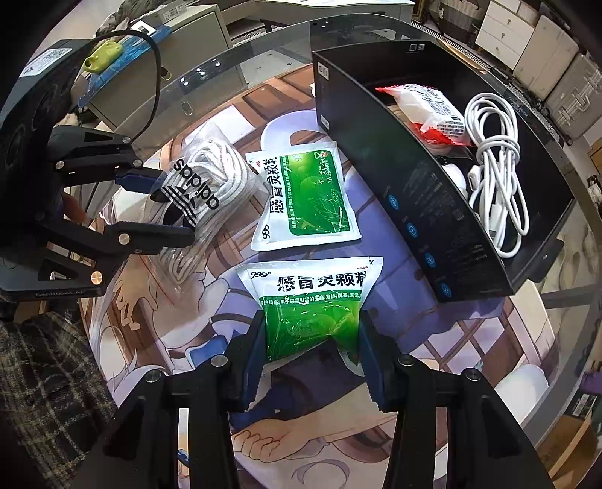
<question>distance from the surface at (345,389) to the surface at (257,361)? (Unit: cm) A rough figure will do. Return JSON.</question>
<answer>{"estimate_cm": 7}</answer>
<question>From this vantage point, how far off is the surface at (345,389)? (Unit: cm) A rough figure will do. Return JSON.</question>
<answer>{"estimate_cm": 12}</answer>
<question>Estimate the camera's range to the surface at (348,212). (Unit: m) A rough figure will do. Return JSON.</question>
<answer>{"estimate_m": 0.14}</answer>
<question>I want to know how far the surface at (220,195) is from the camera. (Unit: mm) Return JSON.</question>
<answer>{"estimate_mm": 125}</answer>
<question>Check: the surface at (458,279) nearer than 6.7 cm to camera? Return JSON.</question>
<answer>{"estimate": false}</answer>
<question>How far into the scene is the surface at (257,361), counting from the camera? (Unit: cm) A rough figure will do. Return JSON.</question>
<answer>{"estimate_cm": 9}</answer>
